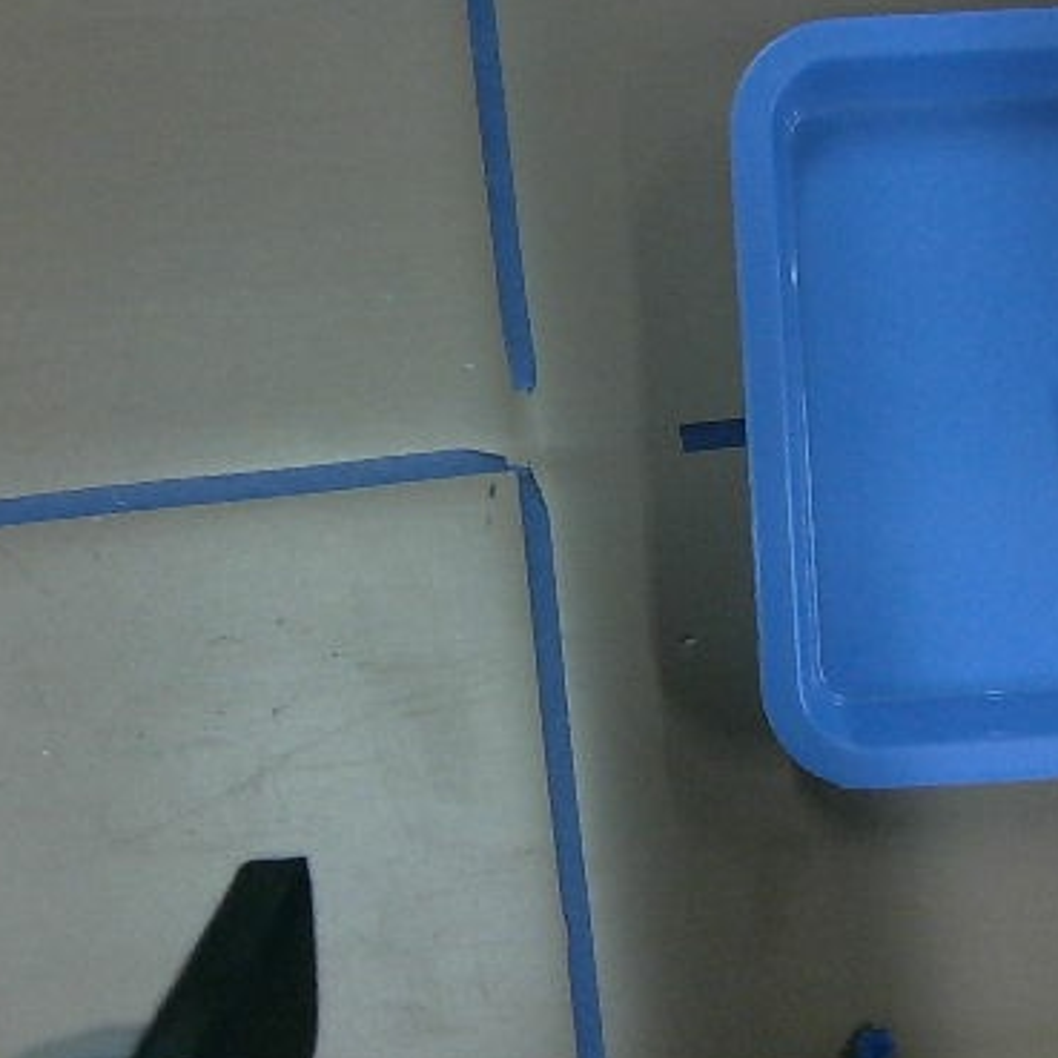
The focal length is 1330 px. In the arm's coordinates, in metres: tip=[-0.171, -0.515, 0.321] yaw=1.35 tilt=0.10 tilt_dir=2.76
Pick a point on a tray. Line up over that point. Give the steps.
Tray: pixel (1022, 216)
Going straight down, the gripper lands at: (644, 544)
Error right in the image ≈ 0.140 m
Error up in the image ≈ 0.120 m
Image right, in the arm's axes = (cos(yaw), sin(yaw)) = (cos(1.35), sin(1.35)) = (0.219, 0.976)
Image up, in the arm's axes = (-sin(yaw), cos(yaw)) = (-0.976, 0.219)
Move = error right × image right + error up × image up = 0.140 × (0.219, 0.976) + 0.120 × (-0.976, 0.219) = (-0.086, 0.163) m
Goal = tip + move = (-0.171, -0.515) + (-0.086, 0.163) = (-0.257, -0.352) m
Distance to move = √((-0.086)² + 0.163²) = 0.184 m
Already lined up (within 0.02 m)? 0.184 ≥ 0.02, so no
